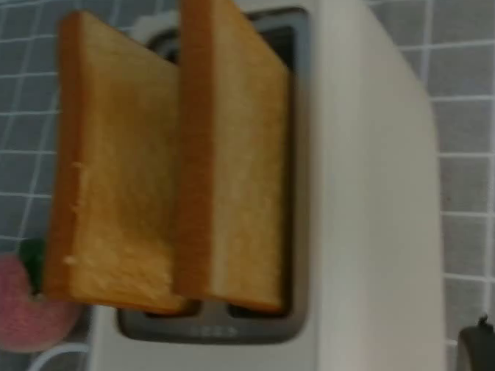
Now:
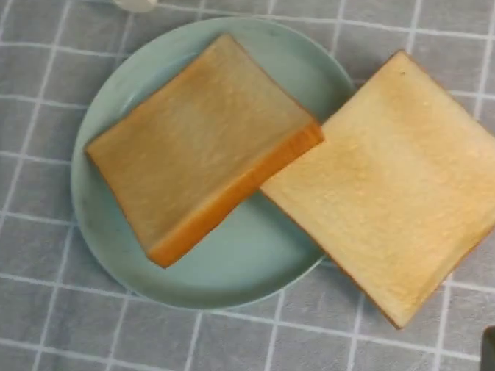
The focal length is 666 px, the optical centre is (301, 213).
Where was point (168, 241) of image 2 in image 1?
out of view
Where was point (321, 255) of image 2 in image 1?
out of view
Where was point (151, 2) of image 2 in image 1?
out of view
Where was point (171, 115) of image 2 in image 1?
out of view
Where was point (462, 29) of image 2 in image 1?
out of view
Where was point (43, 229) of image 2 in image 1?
out of view
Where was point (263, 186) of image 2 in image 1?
out of view
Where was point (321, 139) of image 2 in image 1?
out of view
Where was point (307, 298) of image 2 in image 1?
out of view
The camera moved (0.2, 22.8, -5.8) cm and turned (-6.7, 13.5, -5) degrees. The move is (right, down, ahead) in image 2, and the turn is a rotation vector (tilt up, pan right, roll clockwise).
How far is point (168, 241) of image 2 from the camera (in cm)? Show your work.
Same point in image 1: out of view, so can't triangulate
Depth by eye ≈ 35.7 cm
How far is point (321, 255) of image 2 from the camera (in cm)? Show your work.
Same point in image 1: out of view, so can't triangulate
Depth by eye ≈ 38.7 cm
